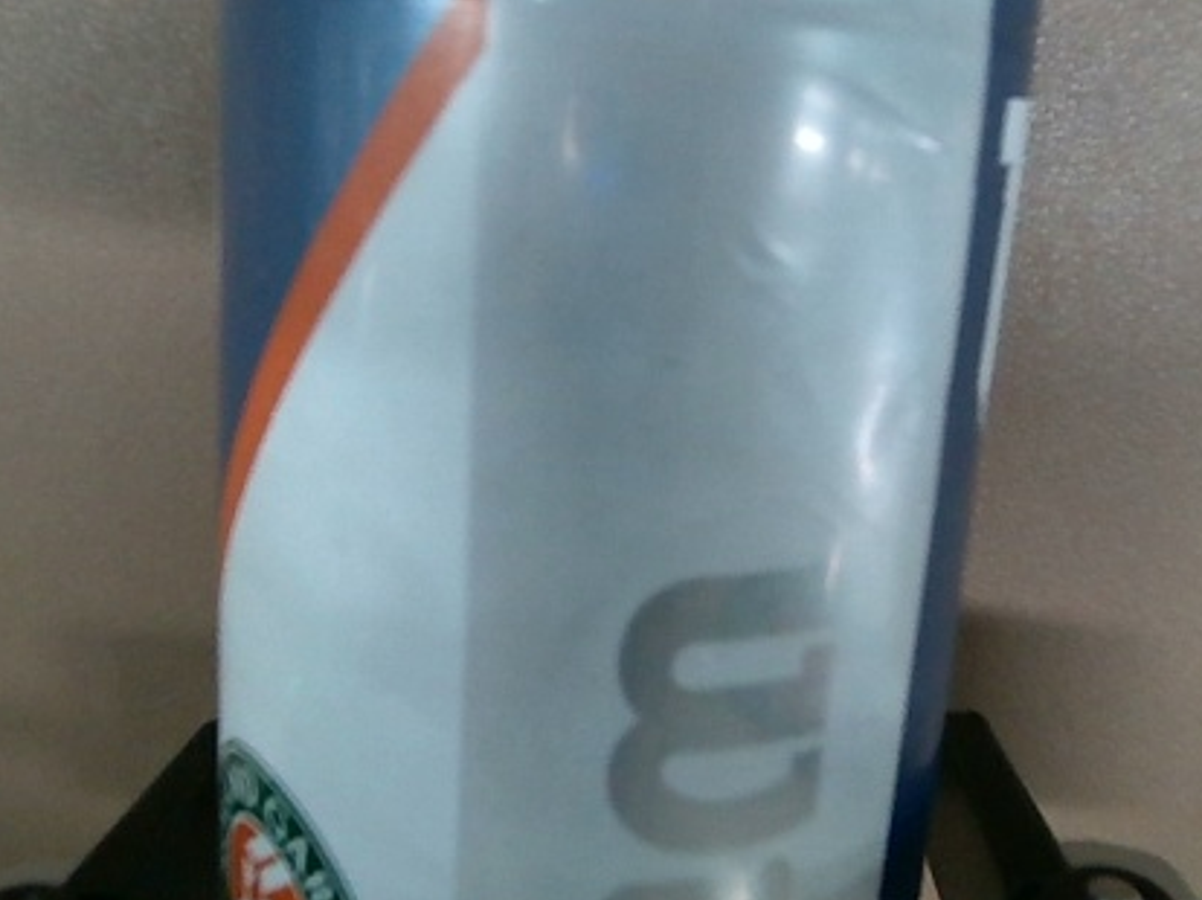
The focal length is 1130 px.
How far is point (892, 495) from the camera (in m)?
0.102
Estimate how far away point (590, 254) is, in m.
0.088
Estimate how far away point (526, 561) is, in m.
0.092
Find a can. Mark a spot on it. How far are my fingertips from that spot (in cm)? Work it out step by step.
Where the fingertips would meet: pixel (598, 735), depth ≈ 16.4 cm
Can: pixel (628, 39), depth ≈ 8.5 cm
Ahead = object depth − fingertip depth = 8.5 − 16.4 = -7.9 cm
Right of the fingertips ≈ 0.8 cm
Down from the fingertips ≈ -8.2 cm
Total distance = √(ahead² + right² + down²) = √((-7.9)² + 0.8² + (-8.2)²) = 11.4 cm
